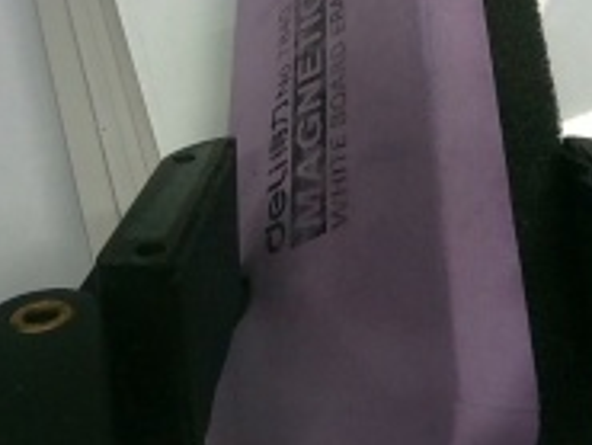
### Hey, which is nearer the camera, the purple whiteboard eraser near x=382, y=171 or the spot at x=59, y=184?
the purple whiteboard eraser near x=382, y=171

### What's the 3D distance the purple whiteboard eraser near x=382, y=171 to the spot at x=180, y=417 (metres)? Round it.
0.04 metres

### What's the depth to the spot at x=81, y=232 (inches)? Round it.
6 inches

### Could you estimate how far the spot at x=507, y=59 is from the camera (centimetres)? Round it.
9 centimetres

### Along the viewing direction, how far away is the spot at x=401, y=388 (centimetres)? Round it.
8 centimetres

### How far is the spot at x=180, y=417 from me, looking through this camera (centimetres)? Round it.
8 centimetres

